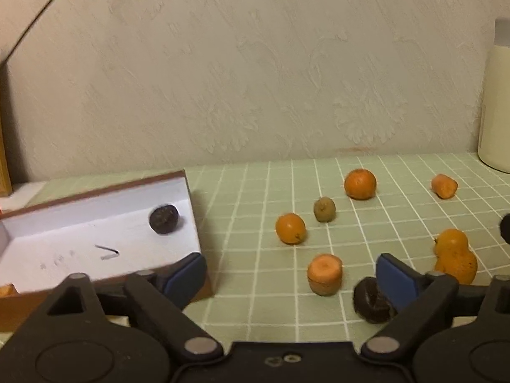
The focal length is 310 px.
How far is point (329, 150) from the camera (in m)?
0.564
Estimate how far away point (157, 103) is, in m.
0.514
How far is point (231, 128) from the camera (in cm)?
54.2
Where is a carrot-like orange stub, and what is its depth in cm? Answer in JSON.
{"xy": [323, 273], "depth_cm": 24.3}
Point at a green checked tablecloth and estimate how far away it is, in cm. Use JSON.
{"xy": [259, 309], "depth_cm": 24.2}
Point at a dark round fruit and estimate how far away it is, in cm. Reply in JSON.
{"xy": [370, 302], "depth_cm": 21.7}
